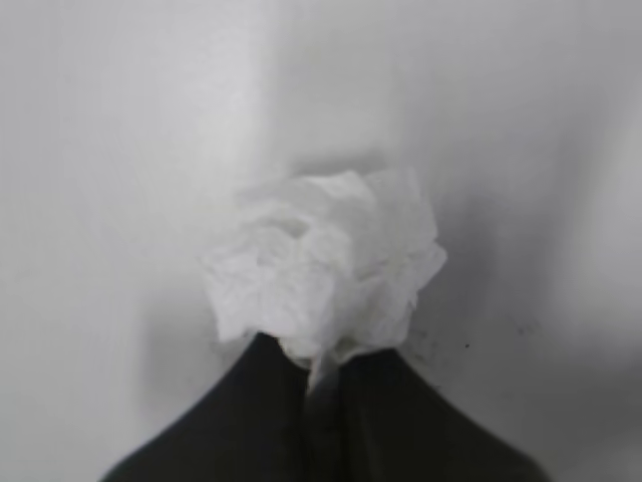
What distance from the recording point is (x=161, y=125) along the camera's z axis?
0.124 metres

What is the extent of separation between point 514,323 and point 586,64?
6.8 cm

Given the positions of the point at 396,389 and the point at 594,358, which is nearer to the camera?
the point at 396,389

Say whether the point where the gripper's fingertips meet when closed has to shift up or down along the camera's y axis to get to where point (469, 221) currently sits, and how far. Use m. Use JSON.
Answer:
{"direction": "up", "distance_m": 0.026}

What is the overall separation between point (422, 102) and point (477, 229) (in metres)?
0.036

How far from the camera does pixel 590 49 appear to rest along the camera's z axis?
115 mm

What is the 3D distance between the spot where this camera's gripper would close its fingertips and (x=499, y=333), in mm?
53

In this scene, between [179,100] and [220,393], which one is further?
[179,100]

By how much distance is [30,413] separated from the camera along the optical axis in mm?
153

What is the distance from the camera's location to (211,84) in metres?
0.121

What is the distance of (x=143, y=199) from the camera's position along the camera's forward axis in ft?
0.428

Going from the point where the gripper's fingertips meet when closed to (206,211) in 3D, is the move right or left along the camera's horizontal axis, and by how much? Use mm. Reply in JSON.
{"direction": "left", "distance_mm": 30}

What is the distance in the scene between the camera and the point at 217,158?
0.126 meters

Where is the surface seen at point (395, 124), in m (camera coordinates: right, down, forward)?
(0.018, -0.024, 0.122)

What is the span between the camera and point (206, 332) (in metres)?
0.142

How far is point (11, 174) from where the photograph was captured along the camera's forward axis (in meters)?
0.130

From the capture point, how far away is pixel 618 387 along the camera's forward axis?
0.459 feet

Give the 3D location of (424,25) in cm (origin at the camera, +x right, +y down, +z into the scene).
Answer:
(2.4, -4.6, 11.5)

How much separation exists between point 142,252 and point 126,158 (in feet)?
0.085

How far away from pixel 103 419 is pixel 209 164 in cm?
8.8

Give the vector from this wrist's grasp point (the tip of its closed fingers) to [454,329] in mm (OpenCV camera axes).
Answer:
(38, 4, 16)

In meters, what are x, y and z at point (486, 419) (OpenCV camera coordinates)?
(0.048, 0.058, 0.145)

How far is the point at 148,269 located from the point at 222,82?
0.055m

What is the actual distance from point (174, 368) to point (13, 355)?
48 millimetres

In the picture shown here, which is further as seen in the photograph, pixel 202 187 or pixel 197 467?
pixel 202 187
